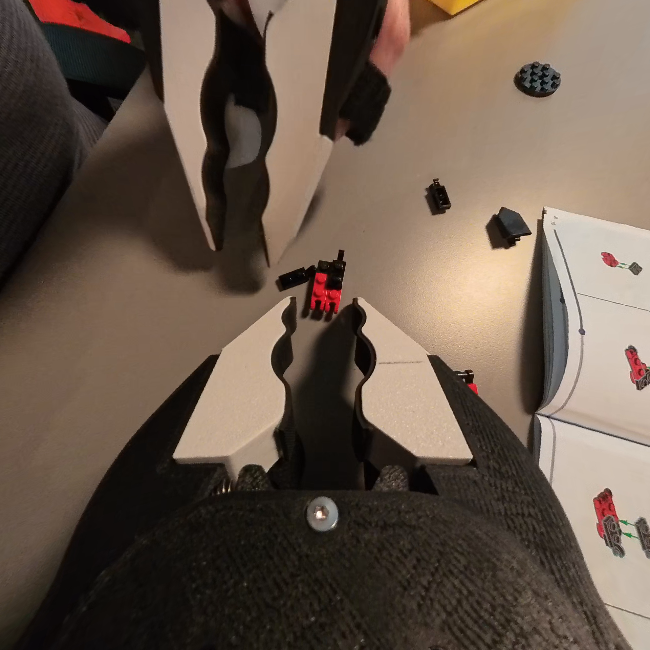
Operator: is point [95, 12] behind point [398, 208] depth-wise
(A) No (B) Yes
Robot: B
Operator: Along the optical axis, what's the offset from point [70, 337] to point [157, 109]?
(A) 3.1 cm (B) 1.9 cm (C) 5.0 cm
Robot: C
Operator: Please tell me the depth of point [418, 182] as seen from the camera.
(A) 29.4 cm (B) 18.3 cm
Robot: B
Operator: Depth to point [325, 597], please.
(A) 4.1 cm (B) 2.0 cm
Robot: A
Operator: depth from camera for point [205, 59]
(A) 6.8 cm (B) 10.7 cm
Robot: B
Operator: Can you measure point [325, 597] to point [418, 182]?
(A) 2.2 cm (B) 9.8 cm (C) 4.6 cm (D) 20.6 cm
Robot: D
